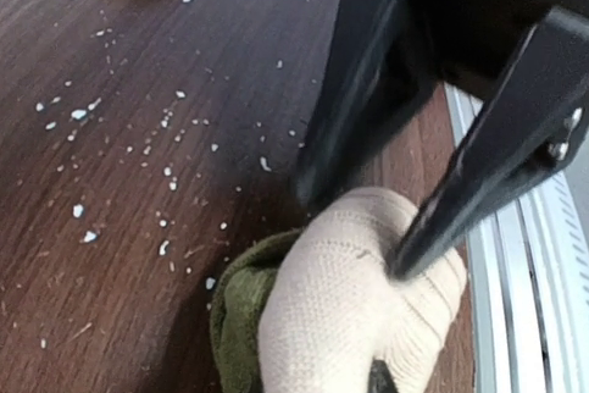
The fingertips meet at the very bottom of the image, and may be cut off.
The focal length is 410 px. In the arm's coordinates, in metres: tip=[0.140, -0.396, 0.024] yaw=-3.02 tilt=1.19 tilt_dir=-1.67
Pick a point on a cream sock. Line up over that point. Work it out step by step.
Cream sock: at (344, 316)
Spot straight below the gripper: (321, 379)
Gap right in the picture: about -0.006 m (as if seen from straight overhead; perspective puts the point's pixel right of the landing spot)
Gap up in the picture: about 0.010 m
Picture right, in the arm's axes = (cos(yaw), sin(yaw)) = (cos(-3.02), sin(-3.02)) = (-0.993, -0.121)
Picture up, in the arm's axes = (-sin(yaw), cos(yaw)) = (0.121, -0.993)
Move = gap right * picture right + gap up * picture up = -0.006 * (-0.993, -0.121) + 0.010 * (0.121, -0.993) = (0.007, -0.009) m
New position = tip + move = (0.140, -0.396) + (0.007, -0.009) = (0.147, -0.405) m
Length of the move = sqrt(0.007^2 + (-0.009)^2) = 0.011 m
Already lined up (within 0.02 m)? 0.011 < 0.02, so yes
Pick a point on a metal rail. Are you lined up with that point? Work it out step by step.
Metal rail: at (533, 280)
Spot straight below the gripper: (321, 379)
Gap right in the picture: about 0.152 m
Gap up in the picture: about 0.065 m
Picture right, in the arm's axes = (cos(yaw), sin(yaw)) = (cos(-3.02), sin(-3.02)) = (-0.993, -0.121)
Picture up, in the arm's axes = (-sin(yaw), cos(yaw)) = (0.121, -0.993)
Move = gap right * picture right + gap up * picture up = 0.152 * (-0.993, -0.121) + 0.065 * (0.121, -0.993) = (-0.143, -0.083) m
New position = tip + move = (0.140, -0.396) + (-0.143, -0.083) = (-0.003, -0.479) m
Length of the move = sqrt((-0.143)^2 + (-0.083)^2) = 0.165 m
Lined up (within 0.02 m)? 0.165 >= 0.02, so no
